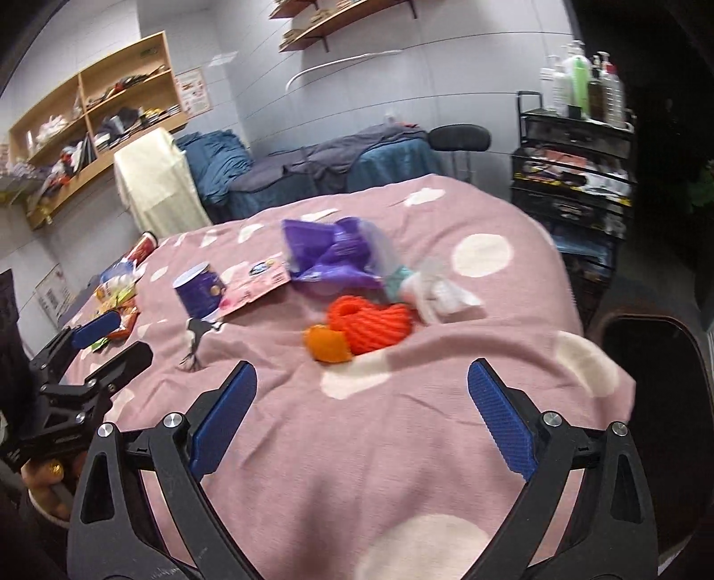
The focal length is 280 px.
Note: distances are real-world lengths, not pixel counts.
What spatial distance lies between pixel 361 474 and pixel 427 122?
1.515 meters

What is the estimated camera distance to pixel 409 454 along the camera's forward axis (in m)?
0.131

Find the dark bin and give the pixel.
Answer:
(646,357)

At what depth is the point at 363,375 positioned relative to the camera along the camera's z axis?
0.220 meters

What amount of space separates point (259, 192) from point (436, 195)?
123.4cm

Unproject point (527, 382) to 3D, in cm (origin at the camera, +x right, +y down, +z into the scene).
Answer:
(10.7, 6.1, 14.7)

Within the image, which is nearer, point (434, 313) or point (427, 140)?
point (434, 313)

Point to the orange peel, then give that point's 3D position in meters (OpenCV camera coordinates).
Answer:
[328, 343], at (-0.029, 0.048, 0.236)

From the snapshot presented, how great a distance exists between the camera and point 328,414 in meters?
0.176

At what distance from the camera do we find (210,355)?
25.1 cm

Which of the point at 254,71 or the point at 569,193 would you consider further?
the point at 254,71

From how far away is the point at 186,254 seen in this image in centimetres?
66.5

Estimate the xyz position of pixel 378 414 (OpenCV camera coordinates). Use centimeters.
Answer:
(1.1, 8.1, 16.3)

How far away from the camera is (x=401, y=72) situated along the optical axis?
1.109m

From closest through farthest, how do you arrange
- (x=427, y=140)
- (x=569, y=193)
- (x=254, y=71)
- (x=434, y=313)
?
(x=434, y=313)
(x=569, y=193)
(x=427, y=140)
(x=254, y=71)

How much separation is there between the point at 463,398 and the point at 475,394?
0.059m

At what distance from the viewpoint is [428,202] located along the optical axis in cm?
37.7

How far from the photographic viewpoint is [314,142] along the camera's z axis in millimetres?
1911

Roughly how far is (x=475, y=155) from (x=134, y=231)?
92.91 inches
